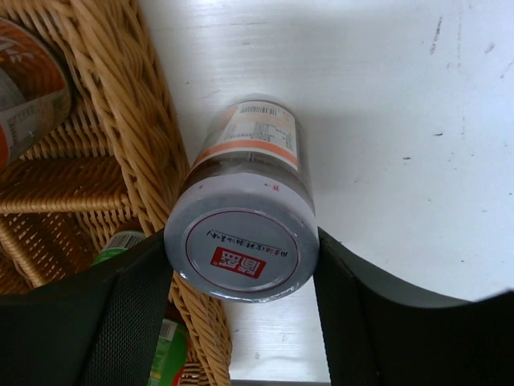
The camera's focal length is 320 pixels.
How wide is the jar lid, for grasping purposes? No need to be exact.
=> That'd be about 6 cm.
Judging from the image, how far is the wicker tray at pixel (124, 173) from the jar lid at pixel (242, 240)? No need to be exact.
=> Around 7 cm, point to point.
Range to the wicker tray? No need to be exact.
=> The wicker tray sits about 15 cm away.
